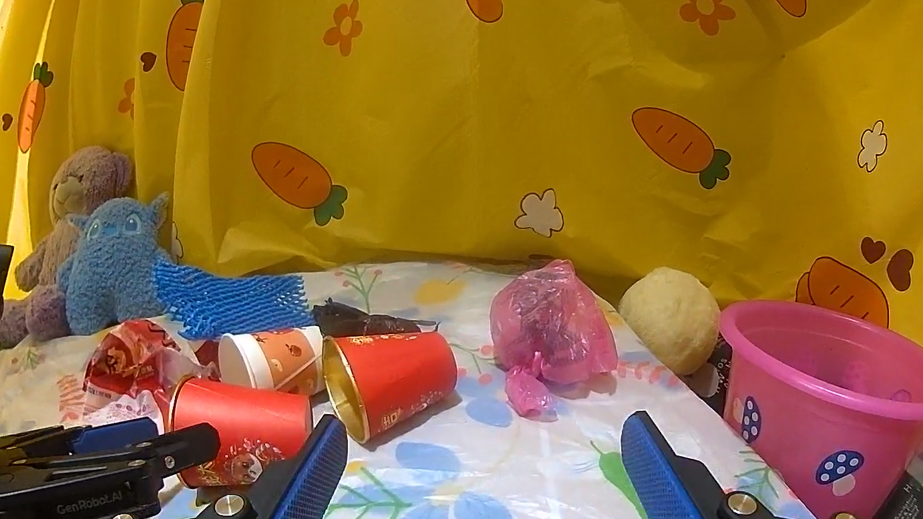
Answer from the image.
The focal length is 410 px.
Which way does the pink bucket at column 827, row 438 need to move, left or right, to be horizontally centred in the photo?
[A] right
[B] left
[B] left

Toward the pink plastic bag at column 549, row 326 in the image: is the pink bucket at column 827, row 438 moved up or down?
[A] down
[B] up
[B] up

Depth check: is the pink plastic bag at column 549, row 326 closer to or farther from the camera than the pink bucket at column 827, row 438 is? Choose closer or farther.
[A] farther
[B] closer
[A] farther

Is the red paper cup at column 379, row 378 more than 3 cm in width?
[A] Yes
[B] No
[A] Yes

